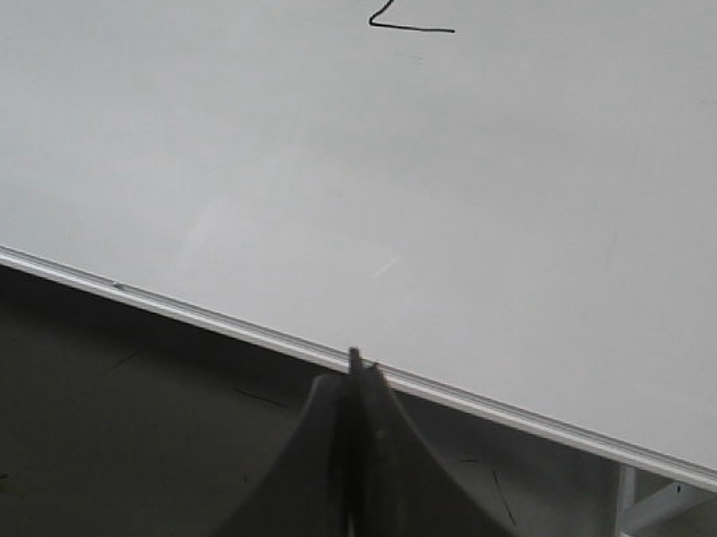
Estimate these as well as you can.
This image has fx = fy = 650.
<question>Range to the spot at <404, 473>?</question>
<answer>around 8.1 cm</answer>
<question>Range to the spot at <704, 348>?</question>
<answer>around 44.2 cm</answer>
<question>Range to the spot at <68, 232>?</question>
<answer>around 52.4 cm</answer>
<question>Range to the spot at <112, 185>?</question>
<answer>around 49.4 cm</answer>
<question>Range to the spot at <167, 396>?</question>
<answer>around 122.0 cm</answer>
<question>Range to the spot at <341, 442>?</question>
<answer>around 9.0 cm</answer>
